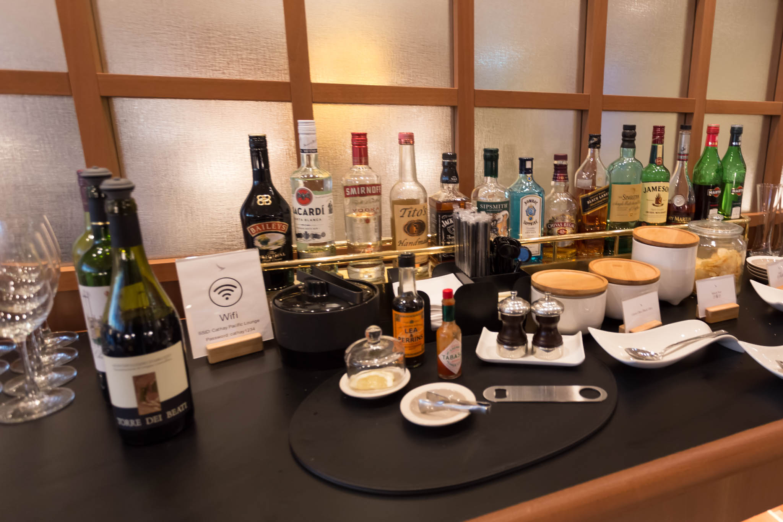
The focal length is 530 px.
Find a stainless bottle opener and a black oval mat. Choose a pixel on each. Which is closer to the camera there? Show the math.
Stainless bottle opener: at (543, 394), depth: about 74.5 cm
Black oval mat: at (449, 448), depth: about 64.3 cm
Compare the depths: 64.3 < 74.5
Closer: black oval mat
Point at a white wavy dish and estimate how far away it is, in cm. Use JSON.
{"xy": [660, 341], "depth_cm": 88.3}
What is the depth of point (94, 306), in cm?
73.9
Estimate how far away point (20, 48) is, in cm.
96.3
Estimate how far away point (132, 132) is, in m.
1.05
